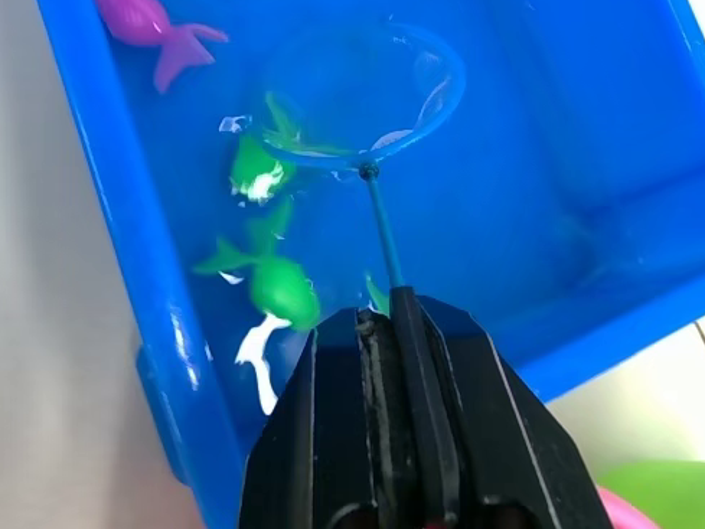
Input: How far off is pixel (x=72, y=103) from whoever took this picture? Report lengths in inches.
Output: Maybe 4.9 inches.
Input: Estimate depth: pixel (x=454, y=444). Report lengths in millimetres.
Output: 61 millimetres from the camera.
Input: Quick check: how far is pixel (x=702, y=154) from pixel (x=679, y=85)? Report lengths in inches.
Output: I'd say 1.1 inches.
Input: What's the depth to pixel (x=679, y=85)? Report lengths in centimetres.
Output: 21.1 centimetres, roughly.
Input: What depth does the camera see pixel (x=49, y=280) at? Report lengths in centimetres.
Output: Around 17.0 centimetres.
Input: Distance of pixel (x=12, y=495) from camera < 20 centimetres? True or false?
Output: true
